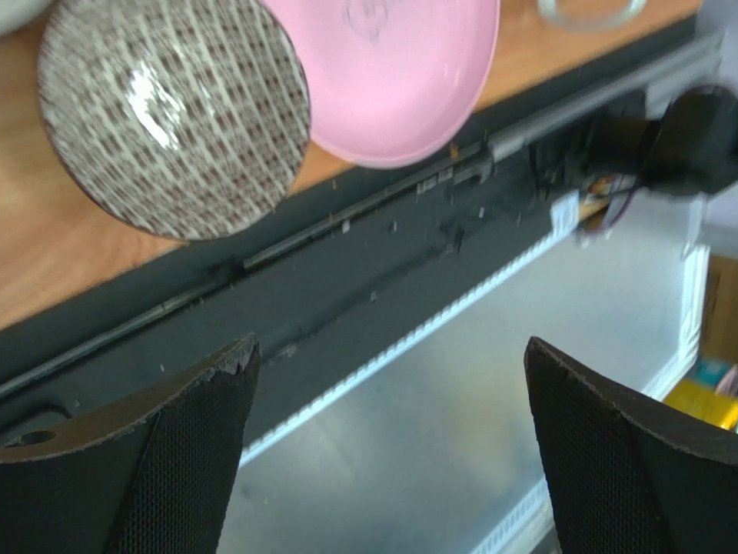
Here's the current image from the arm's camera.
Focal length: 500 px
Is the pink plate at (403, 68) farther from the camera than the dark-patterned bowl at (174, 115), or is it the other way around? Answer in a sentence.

Between the pink plate at (403, 68) and the dark-patterned bowl at (174, 115), the object deeper in the scene is the pink plate.

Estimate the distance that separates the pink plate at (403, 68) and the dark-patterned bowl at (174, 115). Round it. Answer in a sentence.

Between the pink plate at (403, 68) and the dark-patterned bowl at (174, 115), the distance is 7 inches.

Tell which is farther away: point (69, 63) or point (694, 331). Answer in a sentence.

Measured from the camera, the farther of point (69, 63) and point (694, 331) is point (694, 331).

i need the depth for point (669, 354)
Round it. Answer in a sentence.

From where the picture was taken, point (669, 354) is about 32 inches away.

